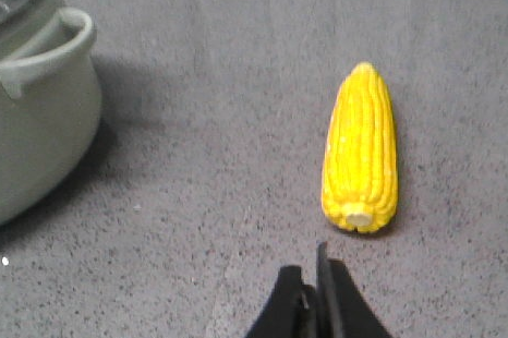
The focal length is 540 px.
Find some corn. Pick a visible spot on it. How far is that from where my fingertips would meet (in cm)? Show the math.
Where the fingertips would meet: at (317, 305), depth: about 11.7 cm
Corn: at (359, 170), depth: about 35.1 cm
Ahead = object depth - fingertip depth = 35.1 - 11.7 = 23.4 cm
Right of the fingertips: about 3.3 cm
Down from the fingertips: about -2.4 cm
Total distance = sqrt(ahead^2 + right^2 + down^2) = sqrt(23.4^2 + 3.3^2 + (-2.4)^2) = 23.8 cm
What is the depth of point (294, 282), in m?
0.10
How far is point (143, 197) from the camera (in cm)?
40.0
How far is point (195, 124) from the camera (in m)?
0.46
